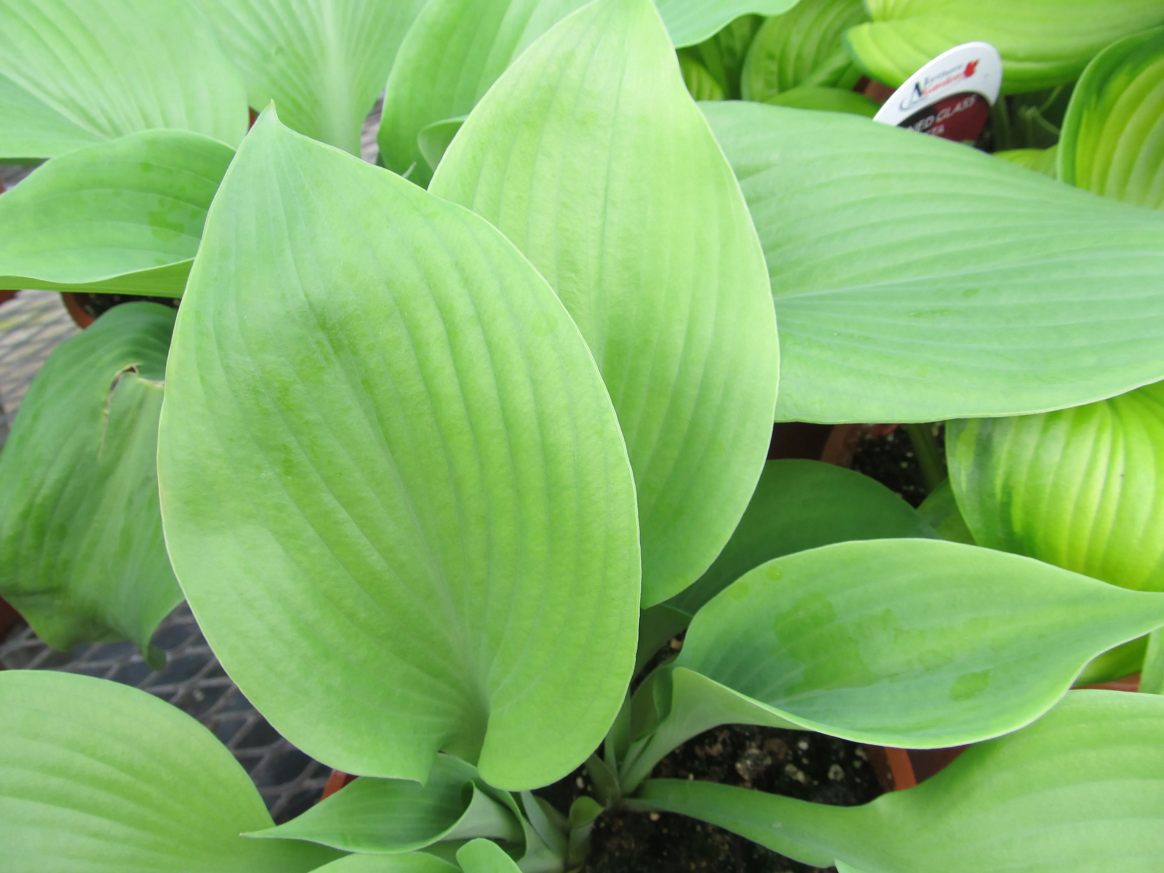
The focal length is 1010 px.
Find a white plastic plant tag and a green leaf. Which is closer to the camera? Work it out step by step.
White plastic plant tag: at (949, 95), depth ≈ 40.1 cm
Green leaf: at (396, 479), depth ≈ 26.2 cm
Compare the depths: 26.2 < 40.1
Answer: green leaf
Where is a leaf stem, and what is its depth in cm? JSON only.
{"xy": [927, 454], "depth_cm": 44.7}
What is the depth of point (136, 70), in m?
0.420
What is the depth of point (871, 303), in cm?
32.6
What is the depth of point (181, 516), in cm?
24.4
